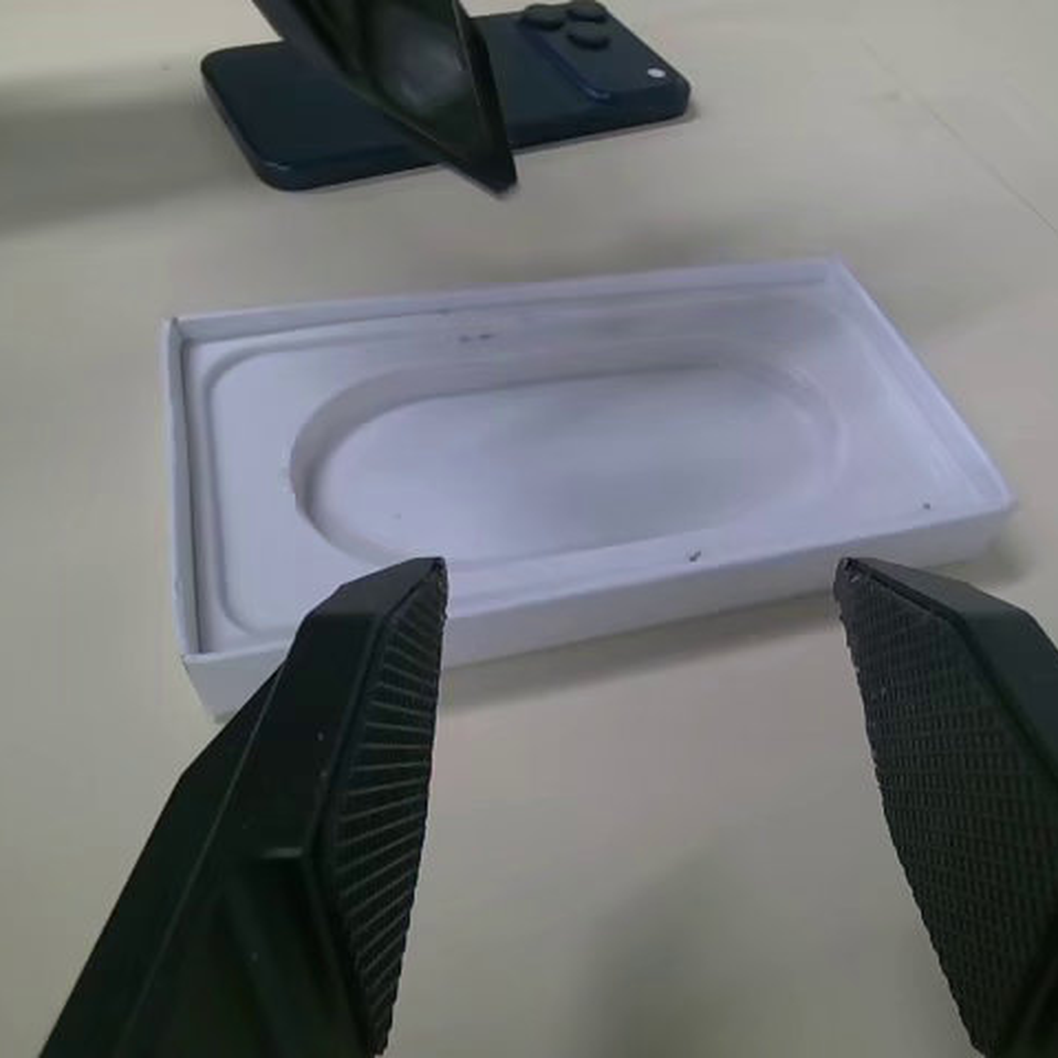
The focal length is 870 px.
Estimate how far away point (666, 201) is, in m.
0.285
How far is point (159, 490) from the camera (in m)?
0.196
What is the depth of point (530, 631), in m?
0.173
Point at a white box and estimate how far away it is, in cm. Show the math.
Pixel: (624, 452)
Edge pixels: (173, 523), (919, 366)
Span in the image = √((919 − 173)² + (523 − 366)²) = 762 px
Physical span ≈ 18.1 cm
Distance = focal length × physical span ÷ span in the image = 870 × 18.1 ÷ 762 = 20.7 cm
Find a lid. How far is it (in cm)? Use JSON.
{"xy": [413, 56], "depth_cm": 15.3}
